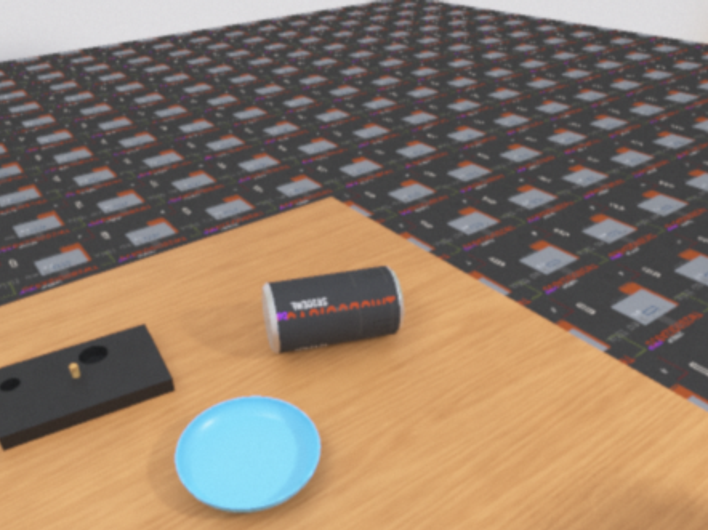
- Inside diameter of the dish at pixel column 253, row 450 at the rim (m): 0.105
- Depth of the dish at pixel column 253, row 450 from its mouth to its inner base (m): 0.013
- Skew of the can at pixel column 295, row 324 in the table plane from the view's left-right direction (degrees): 17
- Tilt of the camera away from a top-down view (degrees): 59
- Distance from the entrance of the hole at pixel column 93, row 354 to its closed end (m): 0.012
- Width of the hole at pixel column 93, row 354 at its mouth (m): 0.027
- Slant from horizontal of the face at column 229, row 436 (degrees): 0
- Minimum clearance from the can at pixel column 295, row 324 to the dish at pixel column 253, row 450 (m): 0.057
